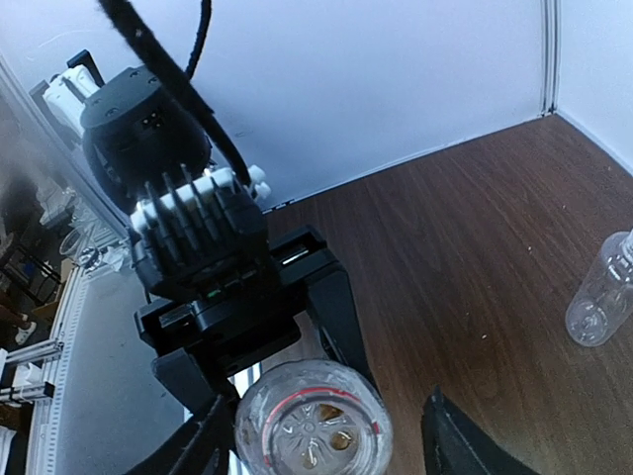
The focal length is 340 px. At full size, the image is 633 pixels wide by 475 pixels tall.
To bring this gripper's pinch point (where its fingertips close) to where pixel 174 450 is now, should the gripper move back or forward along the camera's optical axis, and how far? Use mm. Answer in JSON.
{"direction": "back", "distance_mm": 32}

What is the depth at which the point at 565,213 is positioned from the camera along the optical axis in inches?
16.87

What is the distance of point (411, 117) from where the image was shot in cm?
61.2

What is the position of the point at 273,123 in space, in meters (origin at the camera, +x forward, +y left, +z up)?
(0.567, 0.085, 0.198)

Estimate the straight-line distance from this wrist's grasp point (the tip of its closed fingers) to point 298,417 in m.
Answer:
0.02

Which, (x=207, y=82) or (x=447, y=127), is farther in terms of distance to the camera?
(x=447, y=127)

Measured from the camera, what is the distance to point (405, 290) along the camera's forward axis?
0.44 m

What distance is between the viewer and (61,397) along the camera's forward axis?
0.48 meters

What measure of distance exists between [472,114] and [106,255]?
86.3 centimetres

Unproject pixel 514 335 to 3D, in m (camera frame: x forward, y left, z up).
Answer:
(0.349, -0.234, -0.122)

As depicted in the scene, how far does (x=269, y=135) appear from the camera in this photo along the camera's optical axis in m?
0.58

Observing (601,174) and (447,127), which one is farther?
(447,127)

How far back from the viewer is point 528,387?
0.30m

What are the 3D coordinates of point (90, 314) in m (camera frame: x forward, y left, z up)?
(0.606, 0.510, -0.173)

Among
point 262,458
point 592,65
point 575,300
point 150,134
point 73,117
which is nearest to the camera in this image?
point 262,458

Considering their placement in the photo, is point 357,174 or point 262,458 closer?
point 262,458

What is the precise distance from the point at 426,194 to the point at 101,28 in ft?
1.99

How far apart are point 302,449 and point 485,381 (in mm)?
311

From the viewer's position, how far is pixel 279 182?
0.66m

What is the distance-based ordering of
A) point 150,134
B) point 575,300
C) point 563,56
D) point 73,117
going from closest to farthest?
point 150,134 < point 73,117 < point 575,300 < point 563,56

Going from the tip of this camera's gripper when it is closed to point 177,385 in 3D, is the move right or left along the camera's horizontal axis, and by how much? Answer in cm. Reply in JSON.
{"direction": "left", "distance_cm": 6.2}

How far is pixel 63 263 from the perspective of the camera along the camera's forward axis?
140.8 centimetres

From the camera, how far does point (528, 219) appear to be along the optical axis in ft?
1.46

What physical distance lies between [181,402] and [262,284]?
0.207 ft

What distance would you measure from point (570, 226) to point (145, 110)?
537mm

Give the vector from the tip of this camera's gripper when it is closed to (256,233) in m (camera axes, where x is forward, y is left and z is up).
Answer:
(0.002, 0.020, 0.055)

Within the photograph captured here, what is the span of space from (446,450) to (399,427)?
0.996 ft
